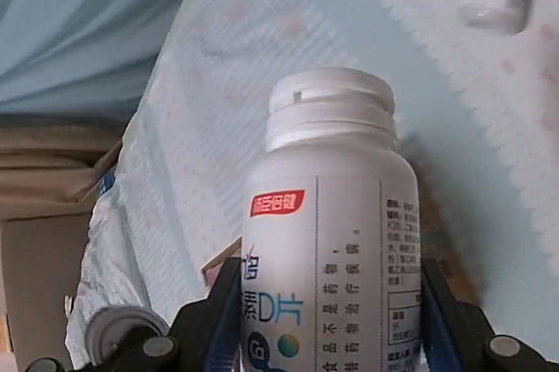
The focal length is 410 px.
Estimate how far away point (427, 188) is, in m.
0.39
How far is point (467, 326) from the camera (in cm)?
8.4
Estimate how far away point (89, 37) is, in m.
0.97
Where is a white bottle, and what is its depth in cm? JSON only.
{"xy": [332, 244], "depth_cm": 9.1}
